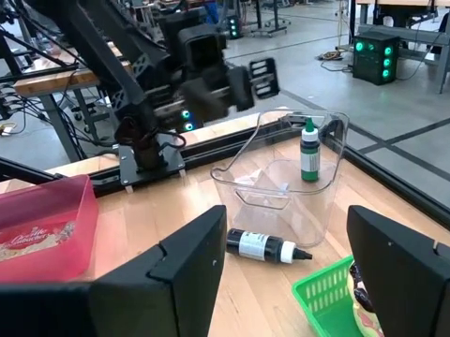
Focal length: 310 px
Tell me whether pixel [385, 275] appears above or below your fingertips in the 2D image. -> below
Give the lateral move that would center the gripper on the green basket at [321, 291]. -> right 54mm
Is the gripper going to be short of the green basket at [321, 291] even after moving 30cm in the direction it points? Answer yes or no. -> no
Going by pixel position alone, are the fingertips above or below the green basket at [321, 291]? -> above
